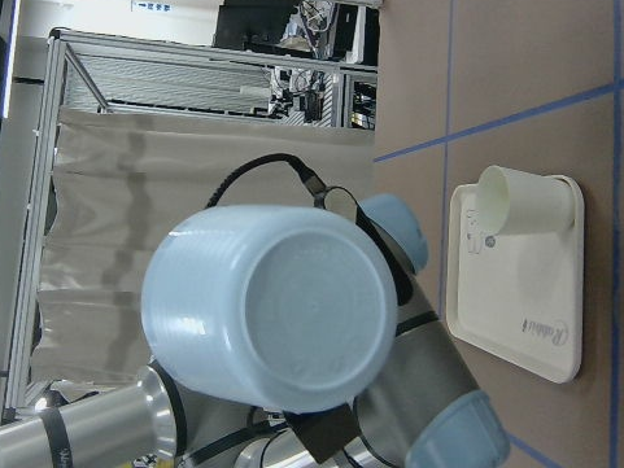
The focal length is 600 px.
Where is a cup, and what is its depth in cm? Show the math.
Location: (518, 202)
Endpoints: (525, 173), (525, 232)
Size in pixels = 232 - 173 = 59 px
Real size ≈ 6.4 cm
Distance = focal length · real size / size in pixels = 600 · 6.4 / 59 = 65.1 cm
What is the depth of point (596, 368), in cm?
58.9
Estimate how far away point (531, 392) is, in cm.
69.4
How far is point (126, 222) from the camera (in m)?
1.896
